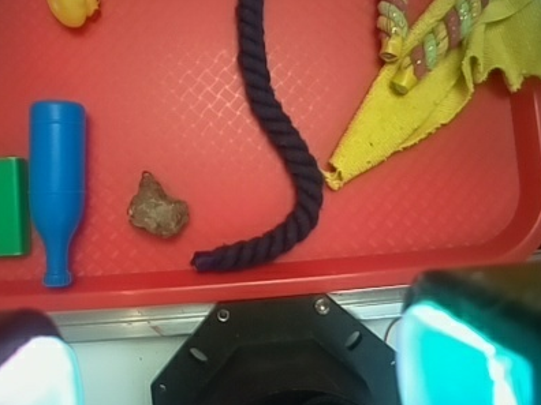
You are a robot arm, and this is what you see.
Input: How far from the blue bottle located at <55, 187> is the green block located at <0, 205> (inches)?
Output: roughly 1.7 in
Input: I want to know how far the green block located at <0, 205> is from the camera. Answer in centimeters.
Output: roughly 26.9 cm
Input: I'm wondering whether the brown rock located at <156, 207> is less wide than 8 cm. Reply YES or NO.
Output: YES
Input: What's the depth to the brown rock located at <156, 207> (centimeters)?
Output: roughly 25.3 cm
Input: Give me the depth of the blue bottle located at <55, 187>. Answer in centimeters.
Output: roughly 25.5 cm
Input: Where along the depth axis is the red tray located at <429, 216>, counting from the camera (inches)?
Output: roughly 11.0 in
